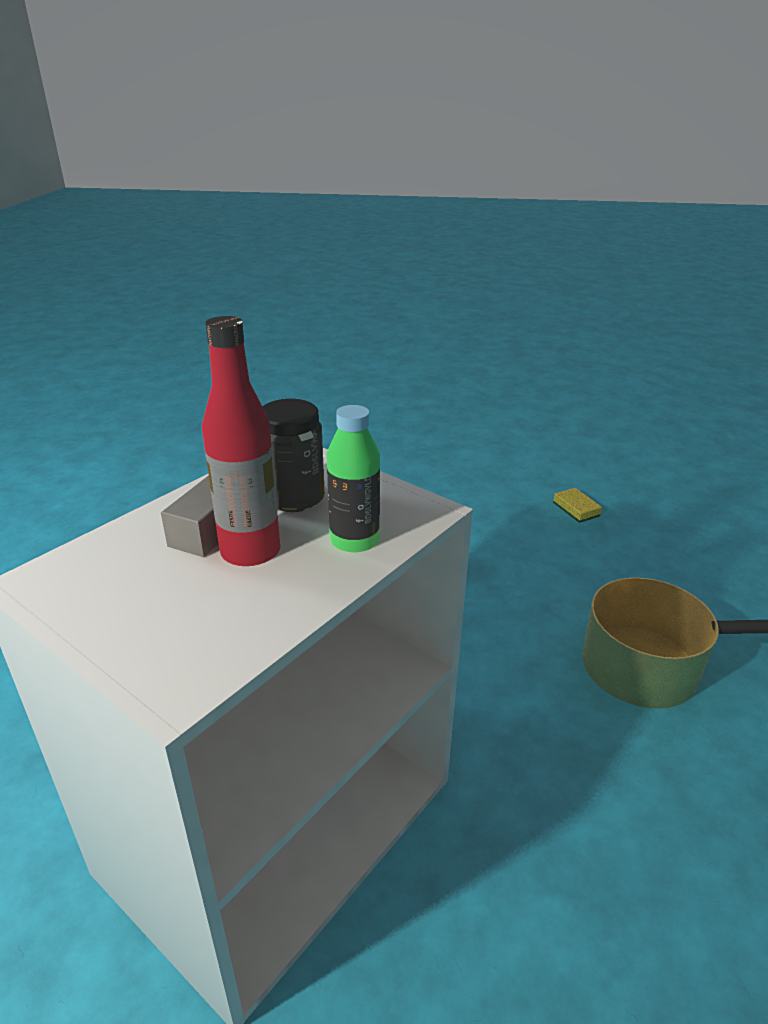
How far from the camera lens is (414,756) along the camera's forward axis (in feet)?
3.392

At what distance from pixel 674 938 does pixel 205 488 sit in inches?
30.27

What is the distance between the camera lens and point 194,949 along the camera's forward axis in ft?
2.358

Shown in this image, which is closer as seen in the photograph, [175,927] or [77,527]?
[175,927]

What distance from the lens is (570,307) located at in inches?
116.11

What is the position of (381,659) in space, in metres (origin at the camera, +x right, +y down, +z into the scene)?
(-0.003, 0.188, 0.900)

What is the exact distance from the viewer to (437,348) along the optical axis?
8.299 feet

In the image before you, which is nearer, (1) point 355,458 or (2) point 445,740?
(1) point 355,458

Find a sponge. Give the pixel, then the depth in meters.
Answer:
[577, 505], 1.612 meters

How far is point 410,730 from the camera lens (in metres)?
1.011

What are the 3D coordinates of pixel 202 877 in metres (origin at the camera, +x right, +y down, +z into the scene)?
(-0.156, 0.313, 0.605)

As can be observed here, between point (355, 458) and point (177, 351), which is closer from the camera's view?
point (355, 458)

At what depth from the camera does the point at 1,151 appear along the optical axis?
4566 millimetres

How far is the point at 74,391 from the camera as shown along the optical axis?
2.186 meters

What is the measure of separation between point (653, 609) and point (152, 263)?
3087 mm

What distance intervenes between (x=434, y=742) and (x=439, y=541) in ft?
1.258

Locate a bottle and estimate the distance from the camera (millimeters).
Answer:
(353, 482), 660 millimeters

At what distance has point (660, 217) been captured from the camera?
4.577 metres

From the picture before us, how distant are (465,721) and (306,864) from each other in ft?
1.103
